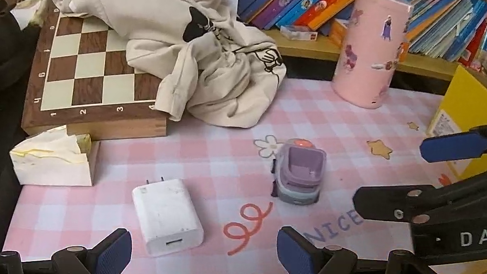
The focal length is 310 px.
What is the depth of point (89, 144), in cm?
29.1
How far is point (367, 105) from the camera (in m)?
0.400
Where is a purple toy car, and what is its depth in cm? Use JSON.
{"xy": [298, 177], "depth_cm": 24.5}
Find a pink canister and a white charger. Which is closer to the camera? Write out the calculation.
Pink canister: pixel (370, 47), depth ≈ 34.6 cm
White charger: pixel (167, 221), depth ≈ 22.0 cm
Compare the depths: 22.0 < 34.6
Answer: white charger
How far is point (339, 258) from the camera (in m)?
0.088
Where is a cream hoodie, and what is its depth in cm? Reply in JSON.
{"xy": [188, 38], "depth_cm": 29.8}
